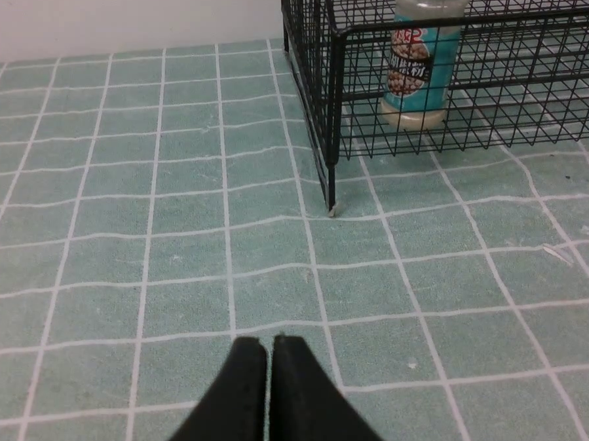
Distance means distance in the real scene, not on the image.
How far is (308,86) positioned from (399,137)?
0.079 metres

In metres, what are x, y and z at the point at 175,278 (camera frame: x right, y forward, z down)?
(-0.066, 0.323, 0.032)

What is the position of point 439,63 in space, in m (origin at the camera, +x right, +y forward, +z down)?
(0.089, 0.373, -0.096)

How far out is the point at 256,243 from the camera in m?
0.345

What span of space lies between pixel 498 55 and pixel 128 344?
16.29 inches

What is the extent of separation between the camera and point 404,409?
26.4 centimetres

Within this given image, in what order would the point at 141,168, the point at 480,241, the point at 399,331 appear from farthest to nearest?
the point at 141,168
the point at 480,241
the point at 399,331

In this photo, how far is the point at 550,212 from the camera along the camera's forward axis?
0.371 meters

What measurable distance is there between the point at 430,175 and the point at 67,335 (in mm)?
247

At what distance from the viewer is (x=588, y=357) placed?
0.945 feet

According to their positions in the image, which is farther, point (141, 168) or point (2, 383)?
point (141, 168)

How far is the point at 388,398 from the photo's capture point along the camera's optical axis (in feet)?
0.878

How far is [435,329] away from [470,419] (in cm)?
5.0

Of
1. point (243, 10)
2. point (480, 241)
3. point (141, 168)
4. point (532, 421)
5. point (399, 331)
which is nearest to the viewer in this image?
point (532, 421)

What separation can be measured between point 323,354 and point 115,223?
6.20 inches

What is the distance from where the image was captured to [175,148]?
42.3 centimetres

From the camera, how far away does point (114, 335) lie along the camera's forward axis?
292mm

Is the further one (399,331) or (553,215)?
(553,215)

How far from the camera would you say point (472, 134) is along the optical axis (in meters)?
0.437

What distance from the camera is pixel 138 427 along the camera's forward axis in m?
0.253

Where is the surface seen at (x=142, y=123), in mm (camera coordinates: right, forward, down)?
(-117, 450, -75)

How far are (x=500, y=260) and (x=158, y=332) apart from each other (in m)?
0.191

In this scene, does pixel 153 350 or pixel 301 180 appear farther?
pixel 301 180
